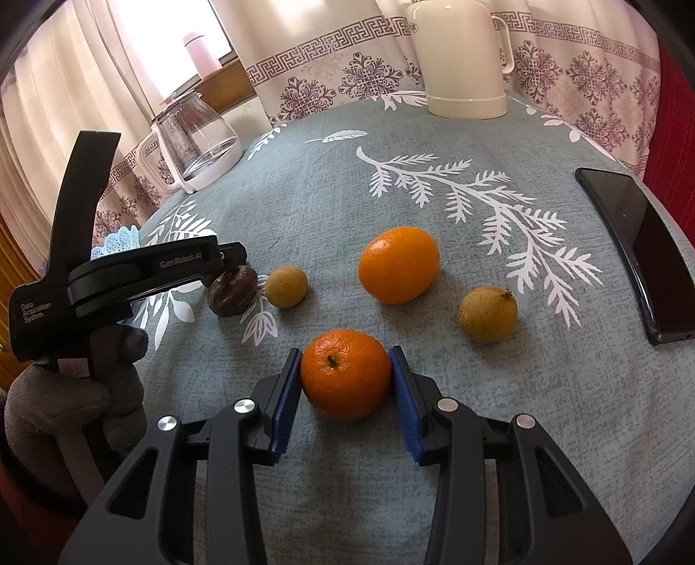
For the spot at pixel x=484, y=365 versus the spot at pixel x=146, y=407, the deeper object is the spot at pixel x=146, y=407.
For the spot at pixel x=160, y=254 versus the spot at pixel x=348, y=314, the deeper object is the spot at pixel x=348, y=314.
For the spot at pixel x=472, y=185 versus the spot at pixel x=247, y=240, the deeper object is the spot at pixel x=247, y=240.
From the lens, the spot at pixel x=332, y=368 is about 98 mm away.
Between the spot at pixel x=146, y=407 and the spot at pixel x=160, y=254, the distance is 133 mm.
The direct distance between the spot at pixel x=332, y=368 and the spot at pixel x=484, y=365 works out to 69 mm.
